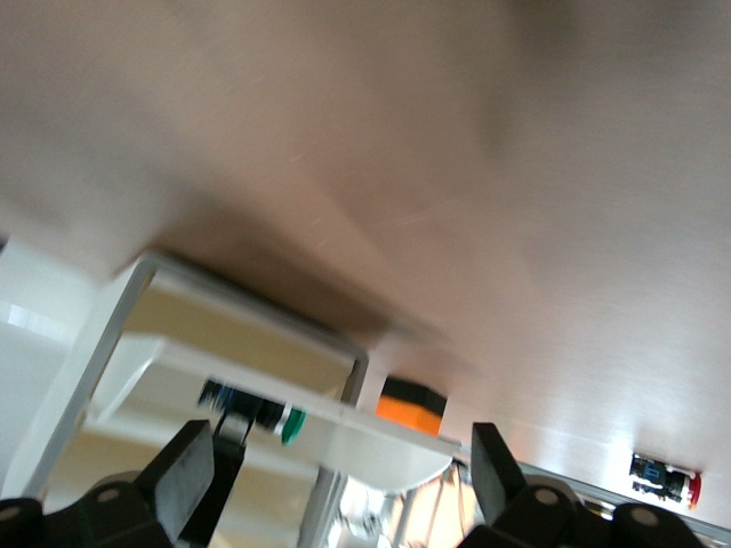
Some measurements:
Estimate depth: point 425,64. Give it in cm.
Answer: About 12.6 cm
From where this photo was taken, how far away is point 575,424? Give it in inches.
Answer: About 21.3 in
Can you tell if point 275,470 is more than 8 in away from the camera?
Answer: Yep
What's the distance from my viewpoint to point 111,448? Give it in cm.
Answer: About 38.8 cm
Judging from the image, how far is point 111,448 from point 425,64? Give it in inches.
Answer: About 16.4 in
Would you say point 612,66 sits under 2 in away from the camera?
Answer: Nope
